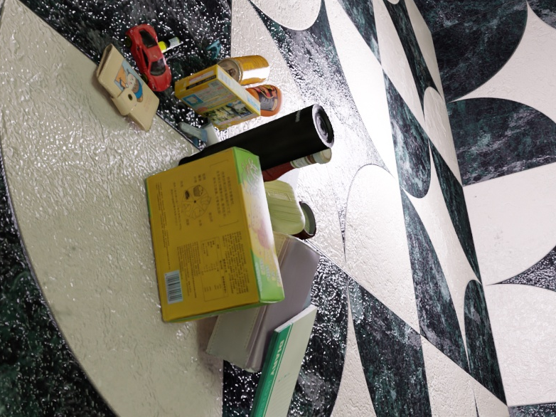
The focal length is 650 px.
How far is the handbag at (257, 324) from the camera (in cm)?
97.2
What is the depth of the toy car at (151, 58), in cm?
100.3
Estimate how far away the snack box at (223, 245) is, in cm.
89.6
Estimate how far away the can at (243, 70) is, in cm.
126.2
